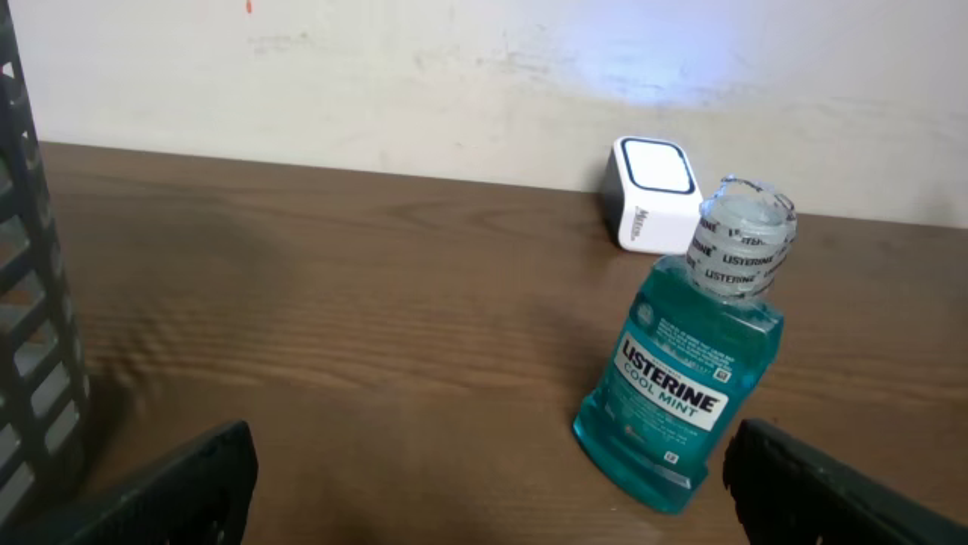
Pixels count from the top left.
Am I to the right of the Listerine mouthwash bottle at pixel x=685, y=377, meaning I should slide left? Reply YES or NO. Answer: NO
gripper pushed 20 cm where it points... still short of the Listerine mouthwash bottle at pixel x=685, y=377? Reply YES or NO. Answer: NO
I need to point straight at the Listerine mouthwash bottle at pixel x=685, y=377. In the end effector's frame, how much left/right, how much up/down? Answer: right: 9.2 cm; down: 7.1 cm
